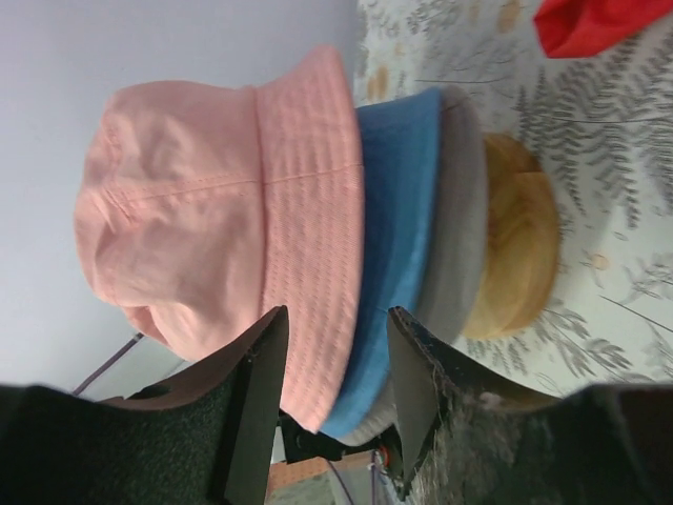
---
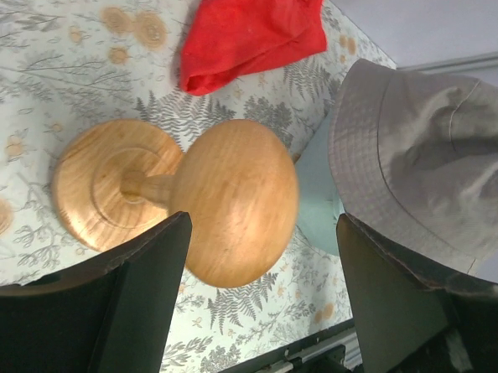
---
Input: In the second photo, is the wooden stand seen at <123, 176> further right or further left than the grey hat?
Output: left
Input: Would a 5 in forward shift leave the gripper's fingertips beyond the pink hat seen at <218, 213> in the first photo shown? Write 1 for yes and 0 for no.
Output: 1
